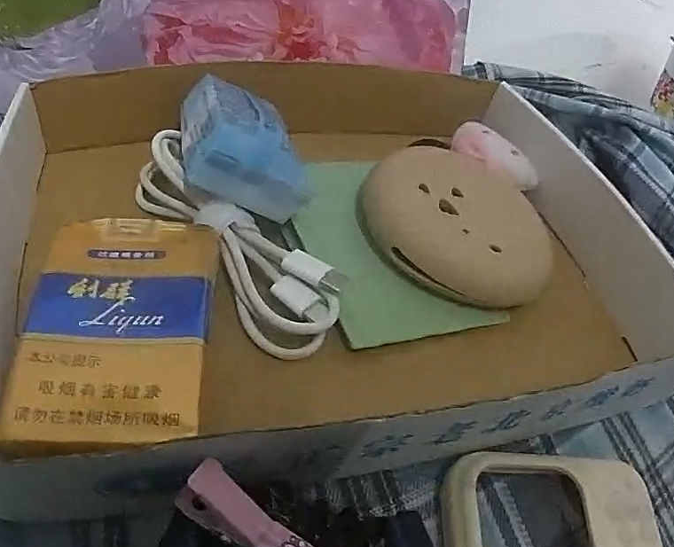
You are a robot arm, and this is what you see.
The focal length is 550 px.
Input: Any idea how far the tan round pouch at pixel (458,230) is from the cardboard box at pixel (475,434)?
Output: 0.085 metres
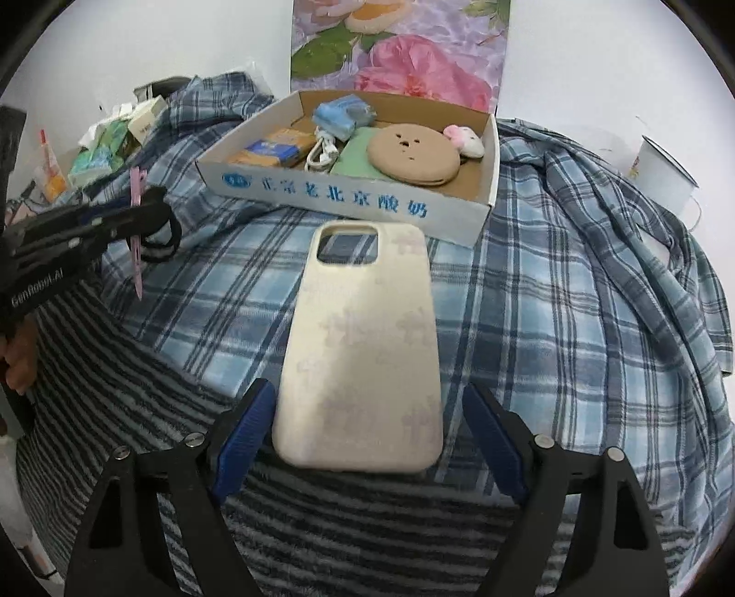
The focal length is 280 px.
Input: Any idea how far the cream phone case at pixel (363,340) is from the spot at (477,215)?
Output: 0.100 metres
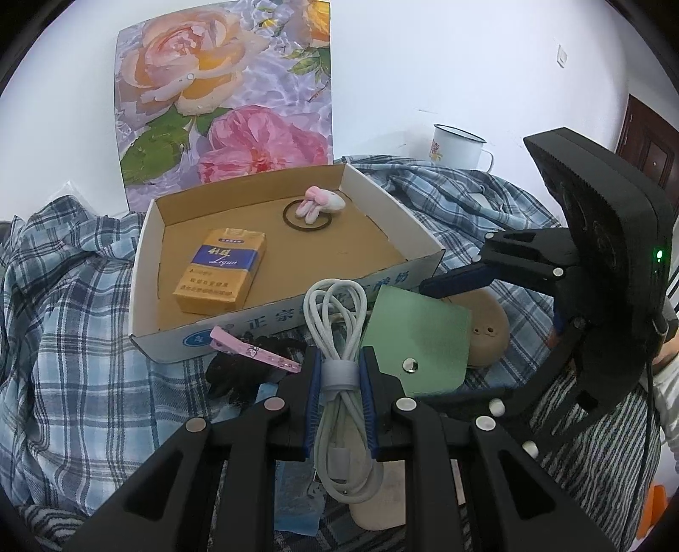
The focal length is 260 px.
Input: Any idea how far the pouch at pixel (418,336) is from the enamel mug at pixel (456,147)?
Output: 0.392 metres
